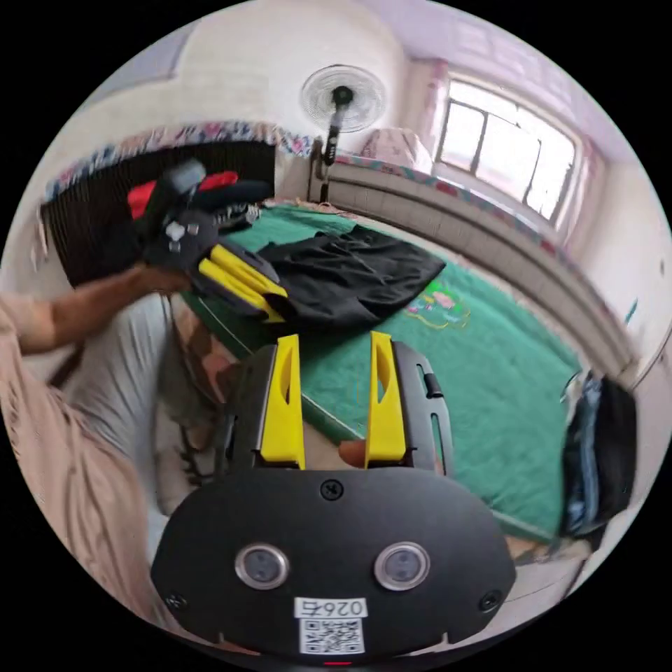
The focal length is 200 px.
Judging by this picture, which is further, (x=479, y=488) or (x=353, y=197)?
(x=353, y=197)

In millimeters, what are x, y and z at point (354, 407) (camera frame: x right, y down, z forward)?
(38, 126, 364)

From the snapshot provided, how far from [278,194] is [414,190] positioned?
137.2cm

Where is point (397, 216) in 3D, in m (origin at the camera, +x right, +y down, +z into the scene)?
(0.682, -1.337, 1.820)

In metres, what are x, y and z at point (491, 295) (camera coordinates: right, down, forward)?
(0.762, -0.223, 0.765)

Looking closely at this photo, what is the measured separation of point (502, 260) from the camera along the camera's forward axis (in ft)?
4.781

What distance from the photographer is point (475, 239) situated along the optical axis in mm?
1510

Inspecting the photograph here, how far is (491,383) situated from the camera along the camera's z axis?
1.426ft

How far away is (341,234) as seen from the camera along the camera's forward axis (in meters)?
1.000

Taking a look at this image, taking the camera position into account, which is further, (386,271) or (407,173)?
(407,173)

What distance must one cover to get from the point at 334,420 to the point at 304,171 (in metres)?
2.637

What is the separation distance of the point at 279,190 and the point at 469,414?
2288mm

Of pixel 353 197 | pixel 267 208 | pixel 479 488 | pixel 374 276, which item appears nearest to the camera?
pixel 479 488

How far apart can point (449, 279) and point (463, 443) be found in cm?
74.4

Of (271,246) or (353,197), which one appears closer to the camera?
(271,246)

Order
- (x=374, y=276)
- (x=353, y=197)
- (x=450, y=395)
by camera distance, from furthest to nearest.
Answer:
(x=353, y=197) > (x=374, y=276) > (x=450, y=395)

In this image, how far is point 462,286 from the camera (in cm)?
78.3

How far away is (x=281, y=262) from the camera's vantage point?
0.637 m

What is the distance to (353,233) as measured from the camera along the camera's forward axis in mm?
977

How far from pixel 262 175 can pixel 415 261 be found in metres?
1.597

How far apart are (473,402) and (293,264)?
665 mm

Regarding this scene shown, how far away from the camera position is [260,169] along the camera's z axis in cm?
126.8

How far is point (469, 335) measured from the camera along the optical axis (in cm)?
55.8
